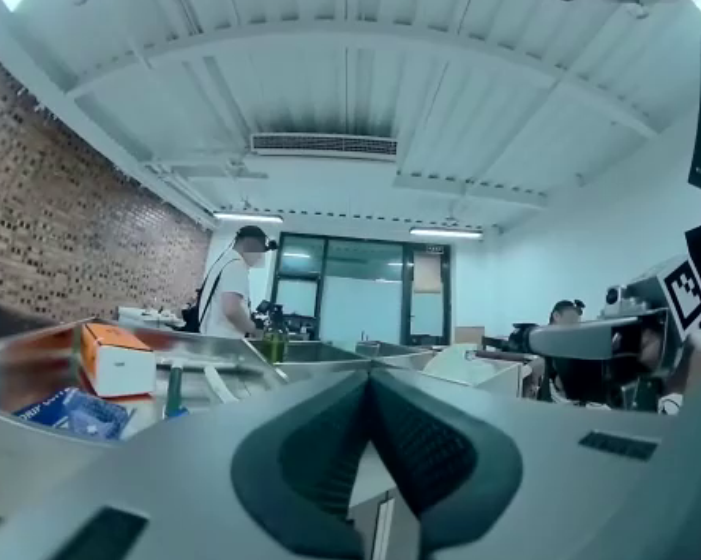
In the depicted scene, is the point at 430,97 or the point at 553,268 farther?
the point at 553,268

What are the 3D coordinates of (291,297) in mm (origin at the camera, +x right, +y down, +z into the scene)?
(-1318, 398, 5285)

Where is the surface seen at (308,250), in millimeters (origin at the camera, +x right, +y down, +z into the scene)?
(-934, -656, 5219)

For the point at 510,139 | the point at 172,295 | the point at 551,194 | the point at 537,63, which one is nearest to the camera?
the point at 537,63

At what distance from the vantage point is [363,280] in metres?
5.192

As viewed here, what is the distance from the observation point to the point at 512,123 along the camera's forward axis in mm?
1934

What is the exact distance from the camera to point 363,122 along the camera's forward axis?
2365 mm

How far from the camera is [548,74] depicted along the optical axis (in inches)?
42.30

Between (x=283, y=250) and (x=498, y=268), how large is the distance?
4.792m

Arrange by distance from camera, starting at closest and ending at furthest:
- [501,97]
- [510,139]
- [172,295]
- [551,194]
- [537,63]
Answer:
[537,63], [501,97], [510,139], [551,194], [172,295]

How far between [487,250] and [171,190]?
21.464 feet

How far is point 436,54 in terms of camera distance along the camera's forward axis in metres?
1.223

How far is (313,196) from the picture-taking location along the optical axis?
4122 mm

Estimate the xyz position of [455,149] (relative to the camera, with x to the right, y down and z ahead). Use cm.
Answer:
(133.9, -167.2, 257.6)

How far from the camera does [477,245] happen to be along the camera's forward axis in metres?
4.757

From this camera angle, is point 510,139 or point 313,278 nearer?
point 510,139

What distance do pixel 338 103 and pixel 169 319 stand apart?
4399 millimetres

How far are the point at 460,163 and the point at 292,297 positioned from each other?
4.230m

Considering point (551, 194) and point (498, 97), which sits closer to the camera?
point (498, 97)

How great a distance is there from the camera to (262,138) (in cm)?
233.3

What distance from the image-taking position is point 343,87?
1.913m

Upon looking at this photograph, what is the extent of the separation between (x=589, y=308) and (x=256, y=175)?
5167 millimetres

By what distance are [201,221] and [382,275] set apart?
13.763 ft
